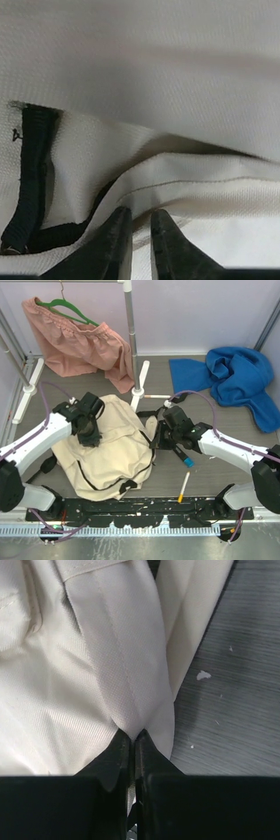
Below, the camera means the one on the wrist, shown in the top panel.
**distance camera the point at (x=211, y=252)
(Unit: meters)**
About 0.172 meters

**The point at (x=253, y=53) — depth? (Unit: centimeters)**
About 13.6 centimeters

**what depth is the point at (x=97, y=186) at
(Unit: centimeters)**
About 15.3 centimeters

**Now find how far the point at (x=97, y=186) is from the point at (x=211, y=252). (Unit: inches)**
About 2.5 inches

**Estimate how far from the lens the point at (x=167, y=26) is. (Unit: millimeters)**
About 126 millimeters

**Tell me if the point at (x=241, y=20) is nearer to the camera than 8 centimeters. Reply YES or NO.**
NO

